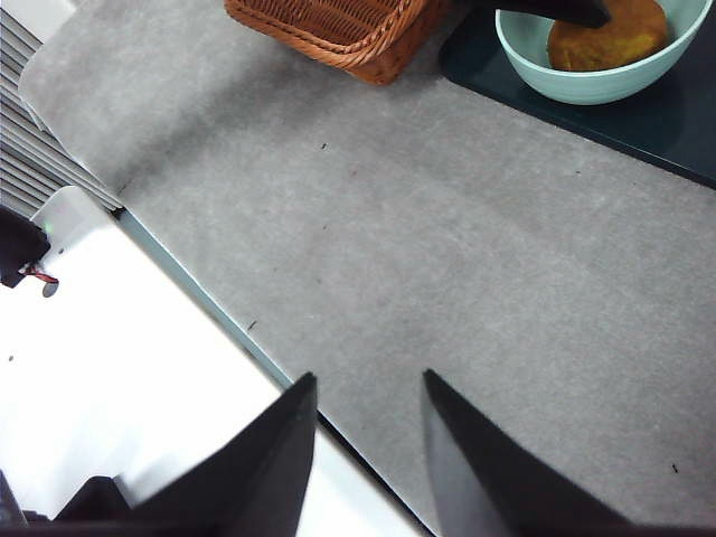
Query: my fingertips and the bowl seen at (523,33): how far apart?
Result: ~0.304 m
